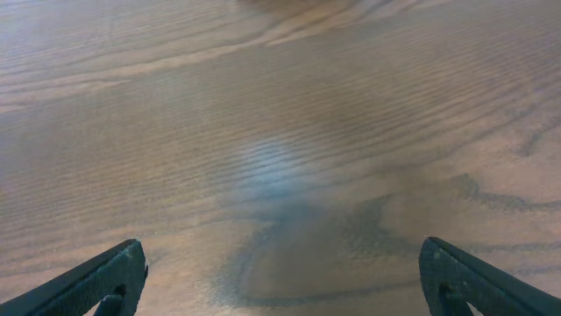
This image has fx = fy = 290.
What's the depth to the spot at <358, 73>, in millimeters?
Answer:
254 mm
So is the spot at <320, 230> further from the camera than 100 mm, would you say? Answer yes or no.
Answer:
yes
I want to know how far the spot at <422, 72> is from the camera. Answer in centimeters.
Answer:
25 cm
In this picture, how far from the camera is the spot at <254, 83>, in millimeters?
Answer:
261 mm
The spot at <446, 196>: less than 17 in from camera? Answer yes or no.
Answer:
yes
